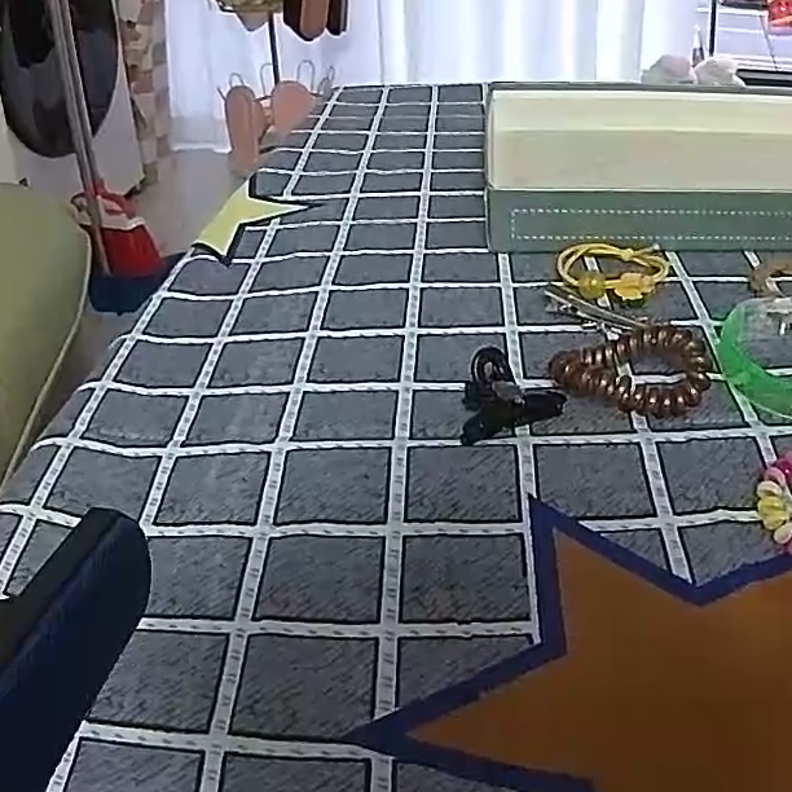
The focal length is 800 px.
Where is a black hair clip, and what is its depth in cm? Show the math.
Location: (495, 396)
Endpoints: (488, 347), (516, 429)
Size in the image = √((516 - 488)² + (429 - 347)²) = 87 px
Actual size ≈ 3.1 cm
Distance = focal length · actual size / size in the image = 800 · 3.1 / 87 = 28.5 cm
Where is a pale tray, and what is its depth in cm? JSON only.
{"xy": [581, 163], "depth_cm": 51.3}
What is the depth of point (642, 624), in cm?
20.6
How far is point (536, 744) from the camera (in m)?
0.173
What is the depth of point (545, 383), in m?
0.309
